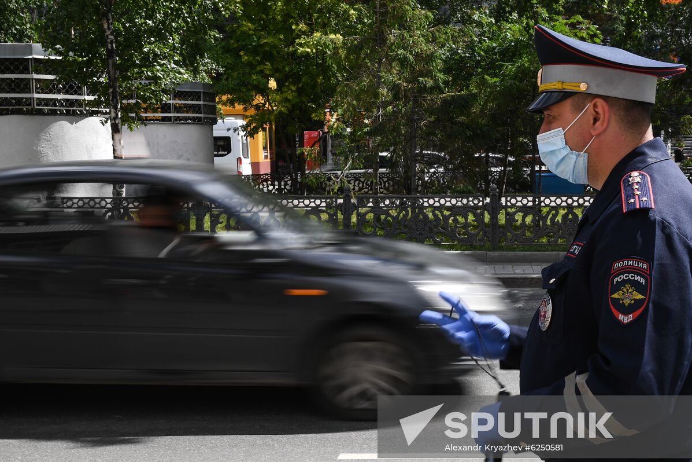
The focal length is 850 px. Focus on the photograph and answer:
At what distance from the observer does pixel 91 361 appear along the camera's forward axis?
557cm

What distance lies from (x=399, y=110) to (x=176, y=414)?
11698 mm

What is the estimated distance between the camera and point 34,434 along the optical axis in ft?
18.2

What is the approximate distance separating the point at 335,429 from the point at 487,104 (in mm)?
12449

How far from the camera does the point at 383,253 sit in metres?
5.88

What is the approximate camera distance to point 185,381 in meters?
5.55

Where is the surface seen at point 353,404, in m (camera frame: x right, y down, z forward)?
(0.05, 1.16, 5.62)

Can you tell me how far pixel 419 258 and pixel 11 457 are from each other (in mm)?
2958

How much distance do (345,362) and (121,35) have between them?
12003 millimetres

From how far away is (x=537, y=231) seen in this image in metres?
13.4

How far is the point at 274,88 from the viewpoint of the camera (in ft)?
82.5

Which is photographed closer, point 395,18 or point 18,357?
point 18,357

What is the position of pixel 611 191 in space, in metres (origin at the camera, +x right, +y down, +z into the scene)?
(0.60, -0.09, 1.91)

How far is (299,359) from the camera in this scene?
5508 millimetres

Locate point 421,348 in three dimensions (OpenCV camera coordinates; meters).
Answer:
(0.50, 0.78, 5.56)

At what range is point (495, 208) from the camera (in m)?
13.4

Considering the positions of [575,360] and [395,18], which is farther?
[395,18]

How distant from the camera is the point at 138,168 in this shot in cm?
577

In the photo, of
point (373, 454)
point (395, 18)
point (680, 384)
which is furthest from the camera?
point (395, 18)

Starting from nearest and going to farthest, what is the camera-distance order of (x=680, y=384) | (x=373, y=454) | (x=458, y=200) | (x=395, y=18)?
(x=680, y=384)
(x=373, y=454)
(x=458, y=200)
(x=395, y=18)

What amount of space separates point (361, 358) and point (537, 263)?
7974 millimetres

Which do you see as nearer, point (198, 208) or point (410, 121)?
point (198, 208)

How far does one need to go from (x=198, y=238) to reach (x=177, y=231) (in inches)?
6.0
